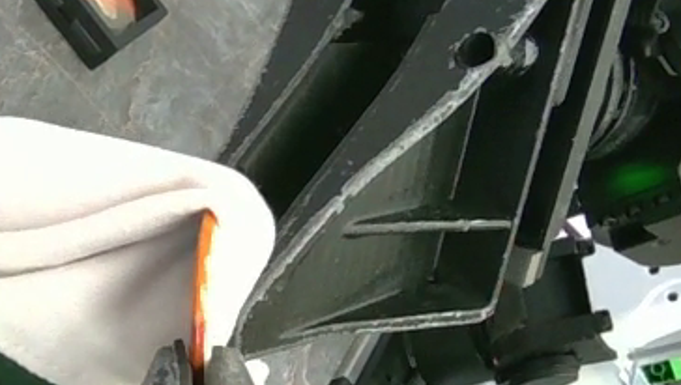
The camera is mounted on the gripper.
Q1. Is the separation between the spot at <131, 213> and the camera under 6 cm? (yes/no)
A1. no

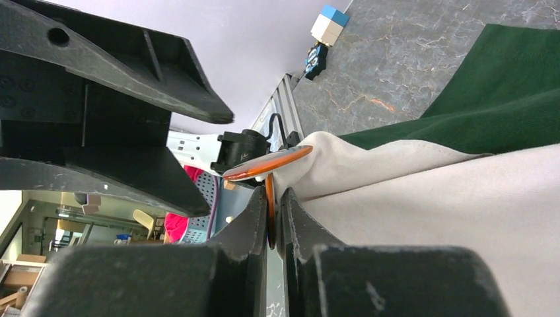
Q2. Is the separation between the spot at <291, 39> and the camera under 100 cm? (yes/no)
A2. yes

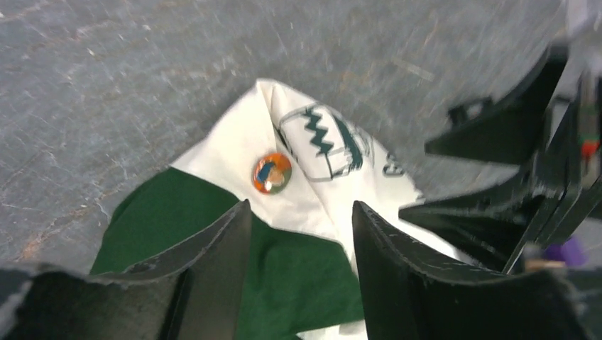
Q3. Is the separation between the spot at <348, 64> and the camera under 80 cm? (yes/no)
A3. yes

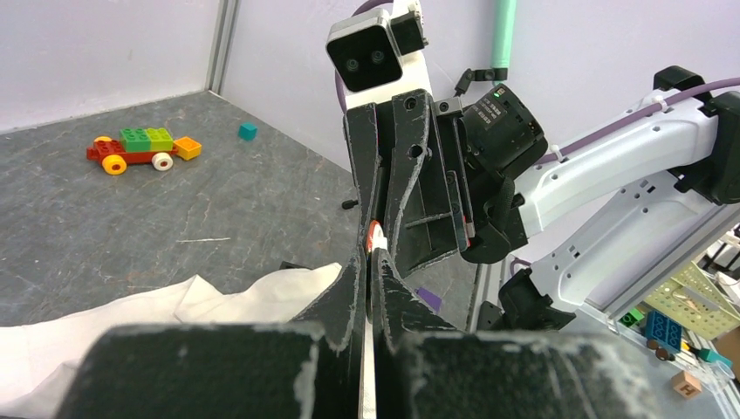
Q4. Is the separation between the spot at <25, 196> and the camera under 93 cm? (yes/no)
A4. yes

